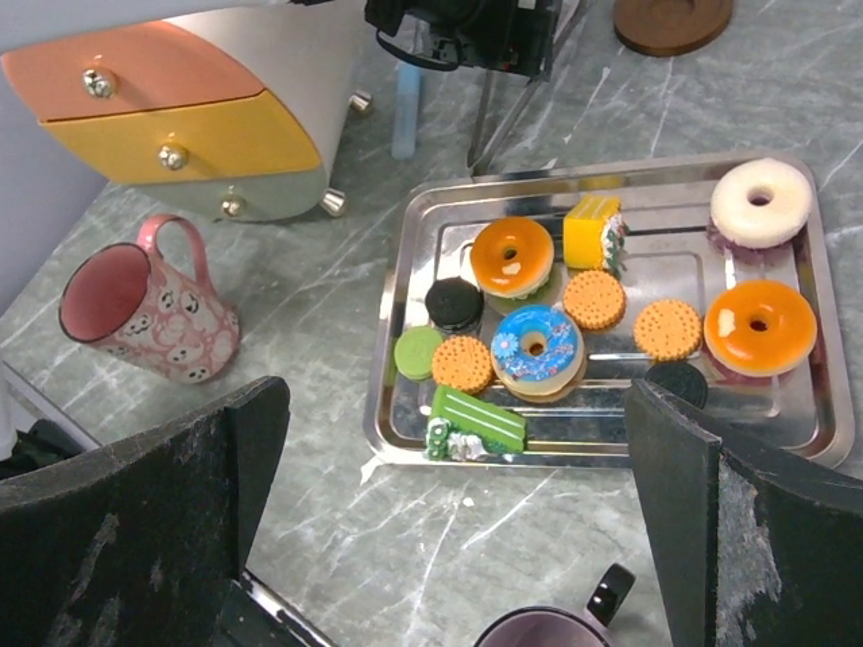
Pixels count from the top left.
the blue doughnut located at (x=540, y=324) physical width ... 64 mm
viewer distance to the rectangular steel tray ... 396 mm
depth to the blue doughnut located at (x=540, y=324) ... 439 mm
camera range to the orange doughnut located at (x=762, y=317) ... 401 mm
